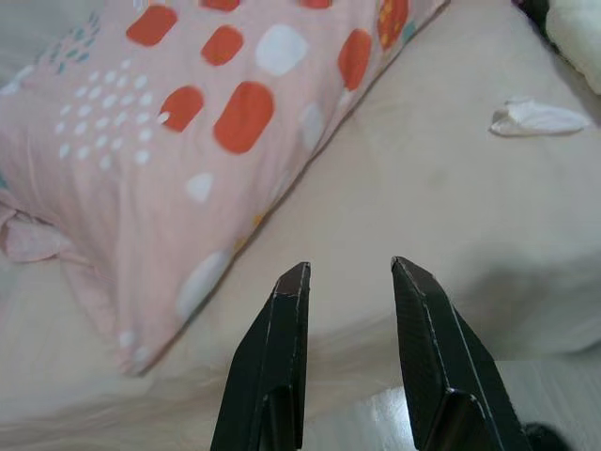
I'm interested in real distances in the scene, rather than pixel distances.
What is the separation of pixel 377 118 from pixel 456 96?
9.9 centimetres

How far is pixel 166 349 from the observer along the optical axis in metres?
0.36

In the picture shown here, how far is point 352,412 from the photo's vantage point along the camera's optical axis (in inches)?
25.44

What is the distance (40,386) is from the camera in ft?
1.22

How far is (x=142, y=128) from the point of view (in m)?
0.35

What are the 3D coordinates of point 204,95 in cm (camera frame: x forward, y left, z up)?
(35.5, 9.3, 12.1)

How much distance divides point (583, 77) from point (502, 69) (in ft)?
0.28

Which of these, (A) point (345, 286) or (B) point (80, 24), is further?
(B) point (80, 24)

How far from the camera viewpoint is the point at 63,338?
1.272 ft

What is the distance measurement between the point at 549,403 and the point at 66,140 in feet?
2.48

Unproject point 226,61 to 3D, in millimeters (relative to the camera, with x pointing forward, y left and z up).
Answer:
(366, 75, 157)

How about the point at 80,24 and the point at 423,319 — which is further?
the point at 80,24

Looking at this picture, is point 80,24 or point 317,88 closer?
point 317,88

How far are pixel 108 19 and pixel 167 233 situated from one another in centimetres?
27.7

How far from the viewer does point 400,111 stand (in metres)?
0.46

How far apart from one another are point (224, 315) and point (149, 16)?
32.4 cm

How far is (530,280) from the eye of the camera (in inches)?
14.37

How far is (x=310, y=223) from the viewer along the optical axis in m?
0.41

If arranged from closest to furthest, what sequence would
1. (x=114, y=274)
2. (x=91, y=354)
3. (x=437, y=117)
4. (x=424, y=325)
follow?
1. (x=424, y=325)
2. (x=114, y=274)
3. (x=91, y=354)
4. (x=437, y=117)

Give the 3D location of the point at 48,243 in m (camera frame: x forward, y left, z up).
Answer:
(0.425, 0.286, -0.021)

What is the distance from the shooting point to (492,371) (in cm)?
7.1

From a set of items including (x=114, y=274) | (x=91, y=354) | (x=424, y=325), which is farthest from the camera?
(x=91, y=354)

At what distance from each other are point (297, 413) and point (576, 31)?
1.723ft
